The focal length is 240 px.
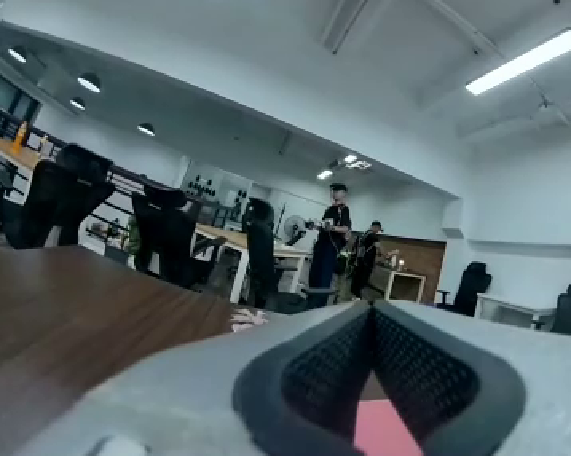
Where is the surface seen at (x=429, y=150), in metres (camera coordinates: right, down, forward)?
(2.038, -1.075, 2.881)

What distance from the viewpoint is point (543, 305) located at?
1.752 metres

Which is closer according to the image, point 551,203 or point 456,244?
point 551,203

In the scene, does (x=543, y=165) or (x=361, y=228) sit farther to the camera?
(x=361, y=228)

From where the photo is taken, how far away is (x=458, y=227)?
298.9cm

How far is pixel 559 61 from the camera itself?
100.7cm

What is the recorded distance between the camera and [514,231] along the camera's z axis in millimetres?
2174

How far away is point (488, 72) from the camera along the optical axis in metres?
1.307

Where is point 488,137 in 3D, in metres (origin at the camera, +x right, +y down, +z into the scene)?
(2.981, -1.264, 2.541)

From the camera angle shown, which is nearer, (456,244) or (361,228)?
(456,244)

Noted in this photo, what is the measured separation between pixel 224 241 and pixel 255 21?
271.6 centimetres

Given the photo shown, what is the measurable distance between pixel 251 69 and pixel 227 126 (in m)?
1.988

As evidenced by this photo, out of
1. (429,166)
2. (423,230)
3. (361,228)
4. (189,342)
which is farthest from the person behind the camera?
(361,228)

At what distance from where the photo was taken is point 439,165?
2910mm

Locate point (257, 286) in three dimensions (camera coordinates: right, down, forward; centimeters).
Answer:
(-18.3, 37.3, 161.7)

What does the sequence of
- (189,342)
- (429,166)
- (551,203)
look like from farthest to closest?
1. (429,166)
2. (551,203)
3. (189,342)

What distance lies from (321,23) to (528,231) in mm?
3756

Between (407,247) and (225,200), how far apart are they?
12.289ft

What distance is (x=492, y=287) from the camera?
8.210 feet

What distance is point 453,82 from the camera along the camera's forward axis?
2117 mm

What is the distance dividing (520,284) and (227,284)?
148.60 inches

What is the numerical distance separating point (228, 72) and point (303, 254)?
2.358 m

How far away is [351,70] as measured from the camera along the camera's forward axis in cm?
267.3
